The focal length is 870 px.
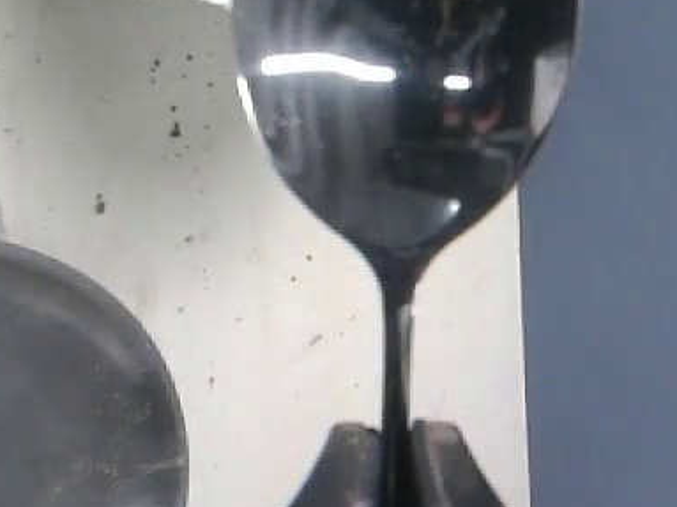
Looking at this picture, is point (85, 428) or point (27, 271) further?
point (85, 428)

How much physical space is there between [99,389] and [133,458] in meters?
0.029

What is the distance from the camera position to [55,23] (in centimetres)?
27.6

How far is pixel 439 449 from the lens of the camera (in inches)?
4.12

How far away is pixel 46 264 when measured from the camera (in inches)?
10.60

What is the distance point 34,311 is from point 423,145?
0.192 m

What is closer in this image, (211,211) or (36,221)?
(36,221)

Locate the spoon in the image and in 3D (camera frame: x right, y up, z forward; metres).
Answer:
(402, 62), at (0.008, 0.024, 0.108)

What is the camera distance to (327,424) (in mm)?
409

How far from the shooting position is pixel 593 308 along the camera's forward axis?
0.865m

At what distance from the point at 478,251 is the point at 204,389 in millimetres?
198

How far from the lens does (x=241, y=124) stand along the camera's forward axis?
13.31 inches

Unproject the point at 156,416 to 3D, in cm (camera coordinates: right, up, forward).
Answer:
(-6.2, -5.6, 30.5)

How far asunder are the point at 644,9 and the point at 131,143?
0.573 m

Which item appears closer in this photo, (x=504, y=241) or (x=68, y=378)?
(x=68, y=378)

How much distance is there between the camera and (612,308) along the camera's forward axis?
33.45 inches

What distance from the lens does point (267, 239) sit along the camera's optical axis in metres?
0.359

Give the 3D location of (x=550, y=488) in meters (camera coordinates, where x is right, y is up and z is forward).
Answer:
(0.241, -0.267, 0.977)
